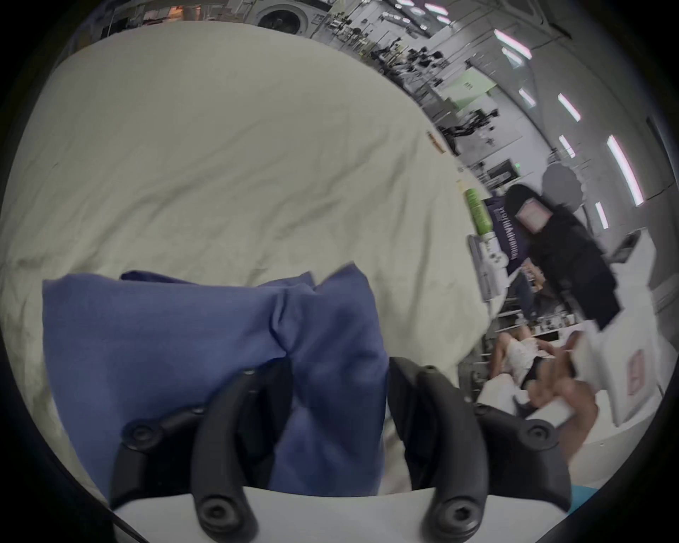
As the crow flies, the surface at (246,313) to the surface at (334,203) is 5 inches.
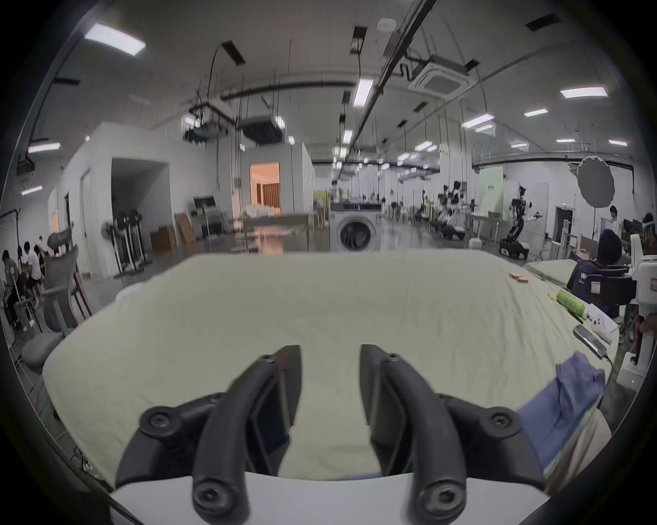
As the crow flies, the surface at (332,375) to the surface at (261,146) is 301 inches.
